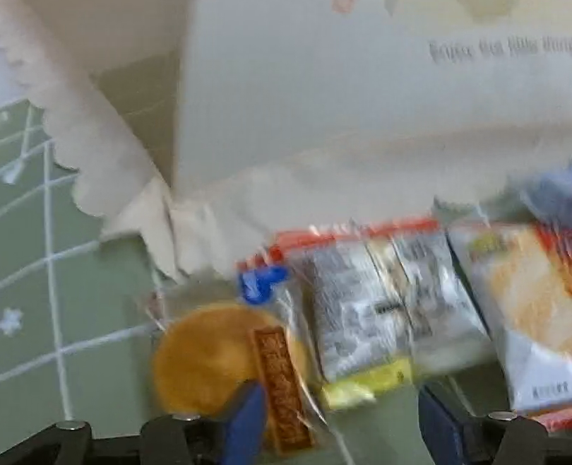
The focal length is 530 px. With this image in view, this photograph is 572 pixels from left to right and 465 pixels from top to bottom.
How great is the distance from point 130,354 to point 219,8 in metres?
0.14

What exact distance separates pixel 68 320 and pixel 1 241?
0.233ft

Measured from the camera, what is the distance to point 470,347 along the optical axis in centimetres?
18.4

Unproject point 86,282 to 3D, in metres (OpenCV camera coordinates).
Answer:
(-0.090, 0.021, 0.226)

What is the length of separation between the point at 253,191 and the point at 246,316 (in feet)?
0.22

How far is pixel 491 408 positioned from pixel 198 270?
0.430ft

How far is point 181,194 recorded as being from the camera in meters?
0.24

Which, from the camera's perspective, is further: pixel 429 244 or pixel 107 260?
pixel 107 260

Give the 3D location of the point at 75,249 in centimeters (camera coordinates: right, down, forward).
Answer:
(-10.0, 0.7, 23.8)

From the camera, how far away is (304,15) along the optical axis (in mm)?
210

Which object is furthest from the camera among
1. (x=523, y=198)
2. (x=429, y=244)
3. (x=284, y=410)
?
(x=523, y=198)

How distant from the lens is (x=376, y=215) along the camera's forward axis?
235 mm

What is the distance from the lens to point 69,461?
78 mm

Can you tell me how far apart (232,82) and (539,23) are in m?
0.14

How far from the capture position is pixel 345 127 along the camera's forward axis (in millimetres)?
230

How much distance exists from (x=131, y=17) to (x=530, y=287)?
1.063 ft

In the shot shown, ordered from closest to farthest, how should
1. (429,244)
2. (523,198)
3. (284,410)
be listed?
(284,410)
(429,244)
(523,198)

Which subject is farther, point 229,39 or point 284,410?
point 229,39

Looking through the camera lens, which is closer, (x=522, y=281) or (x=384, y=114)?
(x=522, y=281)

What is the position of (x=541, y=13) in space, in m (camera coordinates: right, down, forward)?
(0.117, -0.105, 0.213)

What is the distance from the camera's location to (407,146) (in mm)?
235

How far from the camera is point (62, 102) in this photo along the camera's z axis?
12.09 inches

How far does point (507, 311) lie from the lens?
0.17m
